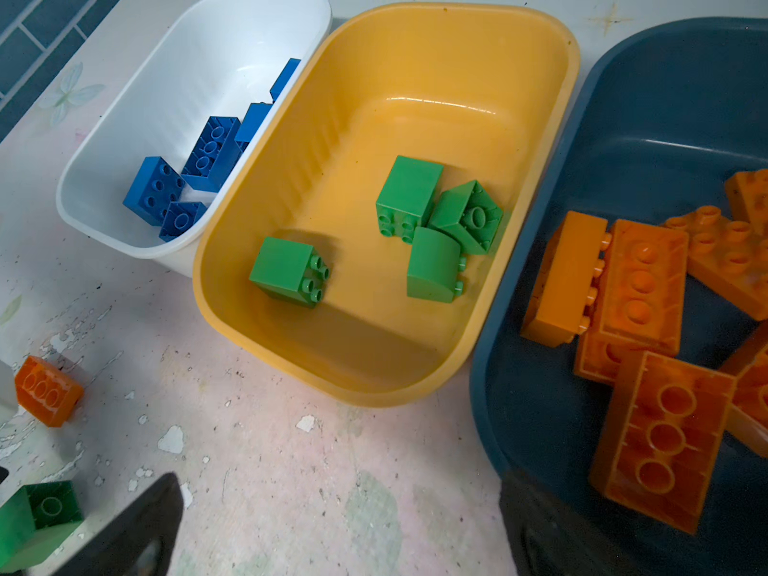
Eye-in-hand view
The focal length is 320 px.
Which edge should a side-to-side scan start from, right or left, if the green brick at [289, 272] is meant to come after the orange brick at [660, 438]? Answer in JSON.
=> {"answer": "right"}
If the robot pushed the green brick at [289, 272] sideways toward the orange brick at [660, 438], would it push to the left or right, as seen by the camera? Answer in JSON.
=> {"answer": "right"}
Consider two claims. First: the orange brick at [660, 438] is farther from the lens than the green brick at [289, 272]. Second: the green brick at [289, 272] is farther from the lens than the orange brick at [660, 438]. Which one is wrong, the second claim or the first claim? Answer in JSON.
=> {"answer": "the first claim"}
